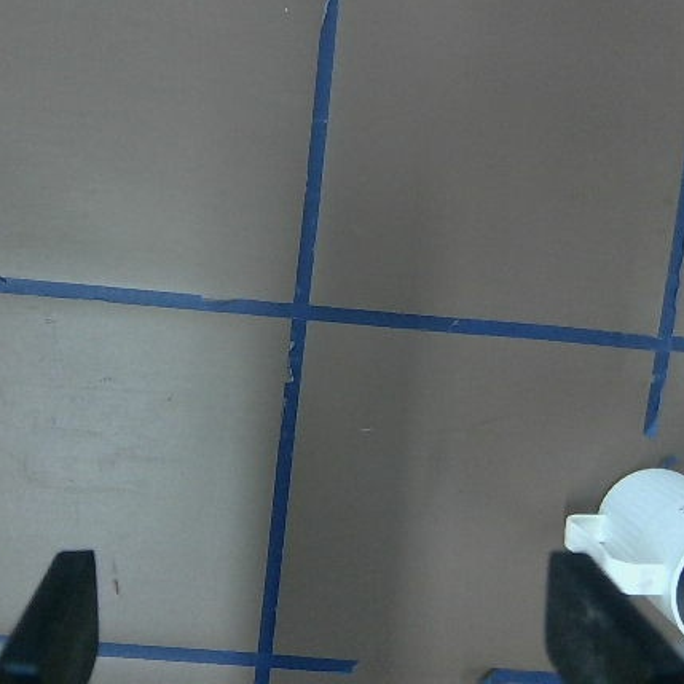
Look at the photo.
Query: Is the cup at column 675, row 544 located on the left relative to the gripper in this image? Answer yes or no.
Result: No.
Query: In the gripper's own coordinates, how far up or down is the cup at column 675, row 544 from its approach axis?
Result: 102 millimeters down.
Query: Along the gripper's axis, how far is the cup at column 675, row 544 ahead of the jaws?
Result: About 238 millimeters.
